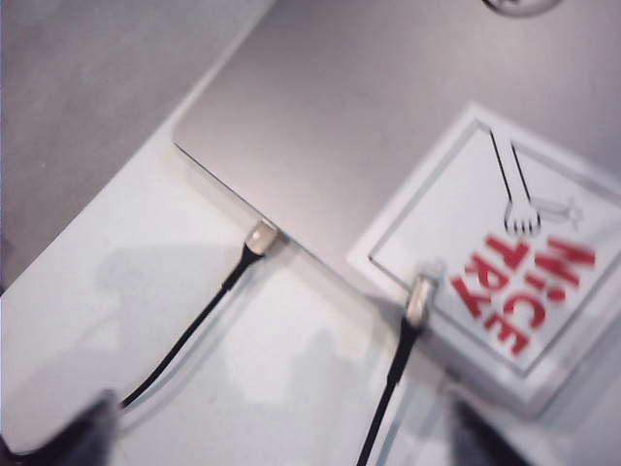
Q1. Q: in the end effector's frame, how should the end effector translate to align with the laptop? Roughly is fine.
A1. 5 cm right and 2 cm up.

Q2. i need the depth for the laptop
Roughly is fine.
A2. 20 cm.

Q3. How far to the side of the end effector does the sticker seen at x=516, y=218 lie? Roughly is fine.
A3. 9 cm right.

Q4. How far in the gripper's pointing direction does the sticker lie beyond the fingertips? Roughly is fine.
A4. 10 cm.

